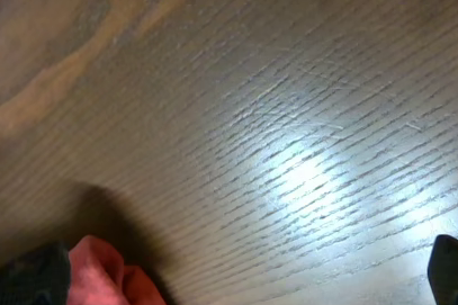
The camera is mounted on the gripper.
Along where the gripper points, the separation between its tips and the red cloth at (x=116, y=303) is 61 mm.
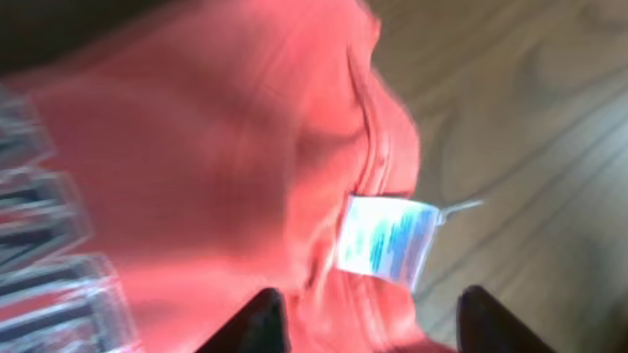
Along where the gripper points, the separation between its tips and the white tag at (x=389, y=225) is 104 mm.
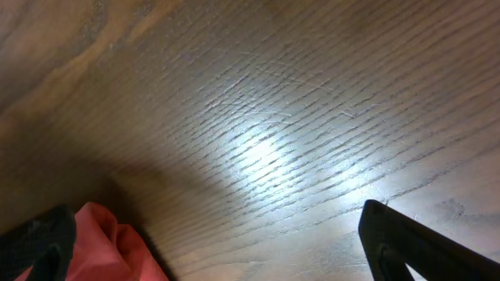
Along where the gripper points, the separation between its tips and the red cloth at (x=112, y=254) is 59 mm.
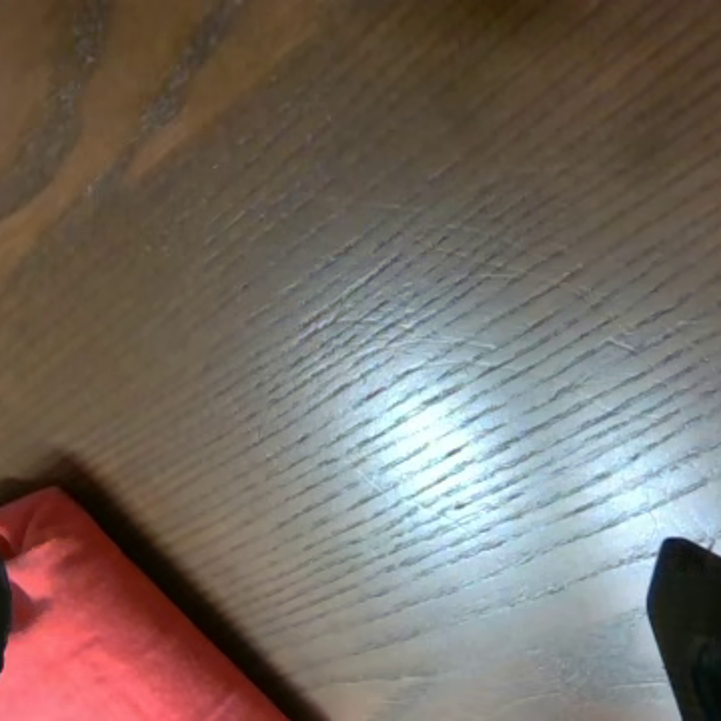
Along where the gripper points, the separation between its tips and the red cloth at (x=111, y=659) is 74 mm.
